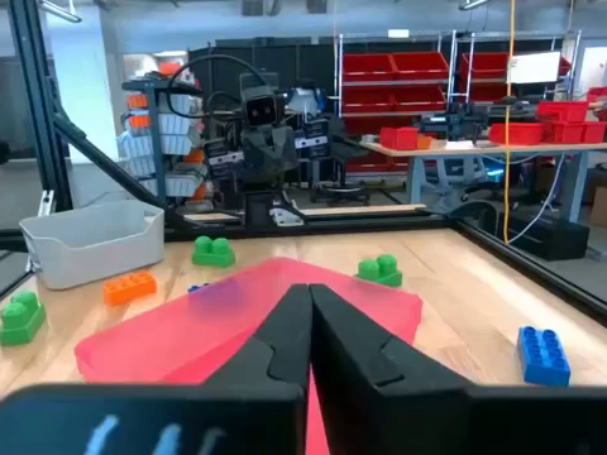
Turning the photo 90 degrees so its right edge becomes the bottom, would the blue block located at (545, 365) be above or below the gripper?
below
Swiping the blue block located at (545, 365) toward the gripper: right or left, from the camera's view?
left
